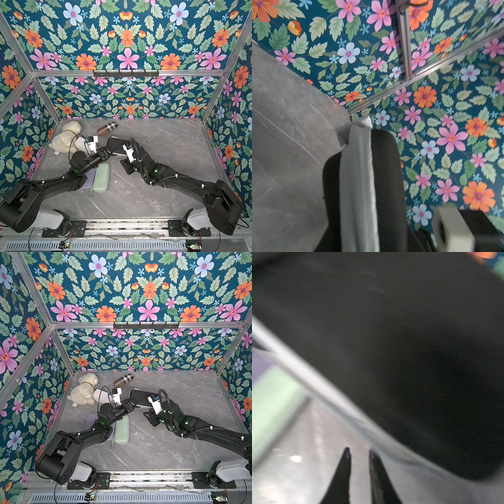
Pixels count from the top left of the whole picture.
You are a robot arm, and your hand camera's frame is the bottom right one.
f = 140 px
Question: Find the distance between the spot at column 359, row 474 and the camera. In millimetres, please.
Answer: 214 millimetres

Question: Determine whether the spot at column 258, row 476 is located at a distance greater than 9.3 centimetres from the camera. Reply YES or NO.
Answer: YES

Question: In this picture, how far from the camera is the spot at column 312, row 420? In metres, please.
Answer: 0.237 metres

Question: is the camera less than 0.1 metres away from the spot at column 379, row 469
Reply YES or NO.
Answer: YES

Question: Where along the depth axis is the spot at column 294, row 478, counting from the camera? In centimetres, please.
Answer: 20.0 centimetres

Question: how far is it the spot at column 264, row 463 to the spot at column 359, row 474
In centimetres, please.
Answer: 15.2 centimetres

